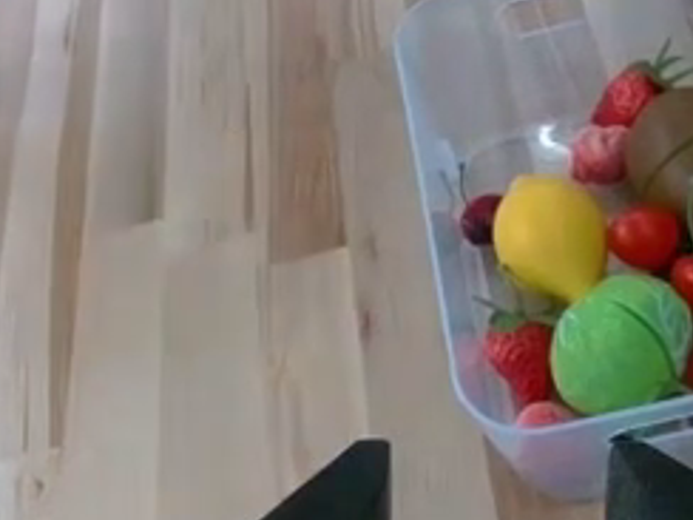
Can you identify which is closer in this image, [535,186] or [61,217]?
[535,186]

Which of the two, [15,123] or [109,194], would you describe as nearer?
[109,194]

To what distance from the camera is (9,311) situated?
44.8cm

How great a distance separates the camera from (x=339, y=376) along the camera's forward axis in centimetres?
37.6

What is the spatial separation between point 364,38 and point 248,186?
0.10 m

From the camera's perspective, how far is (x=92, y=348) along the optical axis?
1.384ft

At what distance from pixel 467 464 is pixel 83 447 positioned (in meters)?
0.17

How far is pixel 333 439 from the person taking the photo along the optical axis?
1.185 feet

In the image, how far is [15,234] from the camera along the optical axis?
477 millimetres

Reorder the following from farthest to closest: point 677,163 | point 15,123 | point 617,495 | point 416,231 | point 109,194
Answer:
point 15,123
point 109,194
point 416,231
point 677,163
point 617,495

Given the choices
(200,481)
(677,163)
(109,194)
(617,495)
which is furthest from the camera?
(109,194)

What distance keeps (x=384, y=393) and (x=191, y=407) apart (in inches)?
3.29

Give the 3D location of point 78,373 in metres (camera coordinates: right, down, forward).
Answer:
(-0.118, 0.051, 0.417)

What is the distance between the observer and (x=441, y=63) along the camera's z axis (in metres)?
0.39

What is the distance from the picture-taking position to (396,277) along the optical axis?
0.40m

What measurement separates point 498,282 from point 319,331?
0.256ft

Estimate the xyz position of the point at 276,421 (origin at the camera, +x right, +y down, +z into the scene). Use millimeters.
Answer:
(-28, 66, 373)

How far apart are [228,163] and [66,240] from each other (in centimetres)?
8.7

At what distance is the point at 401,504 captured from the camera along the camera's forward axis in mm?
337

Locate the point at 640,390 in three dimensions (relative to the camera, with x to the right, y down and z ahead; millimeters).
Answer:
(97, 43, 295)

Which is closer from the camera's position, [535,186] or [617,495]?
[617,495]

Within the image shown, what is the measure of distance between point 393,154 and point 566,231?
0.12 metres

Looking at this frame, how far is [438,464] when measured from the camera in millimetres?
341
